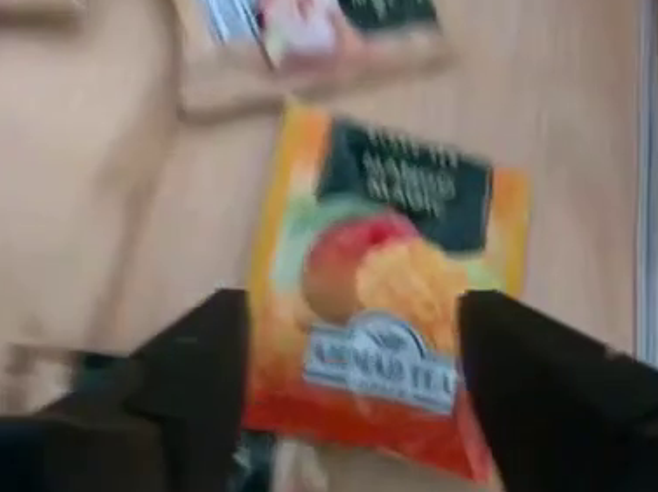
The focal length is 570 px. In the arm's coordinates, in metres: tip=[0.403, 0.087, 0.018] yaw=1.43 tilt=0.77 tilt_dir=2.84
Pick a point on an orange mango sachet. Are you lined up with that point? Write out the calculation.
Orange mango sachet: pixel (388, 313)
Going straight down, the gripper lands at: (338, 317)
Error right in the picture ≈ 0.011 m
Error up in the picture ≈ 0.002 m
Picture right, in the arm's axes = (cos(yaw), sin(yaw)) = (cos(1.43), sin(1.43)) = (0.140, 0.990)
Picture up, in the arm's axes = (-sin(yaw), cos(yaw)) = (-0.990, 0.140)
Move = error right × picture right + error up × picture up = 0.011 × (0.140, 0.990) + 0.002 × (-0.990, 0.140) = (0.000, 0.011) m
Target = tip + move = (0.403, 0.087) + (0.000, 0.011) = (0.403, 0.098) m
Length of the move = √(0.000² + 0.011²) = 0.011 m
Lined up (within 0.02 m)? 0.011 < 0.02, so yes
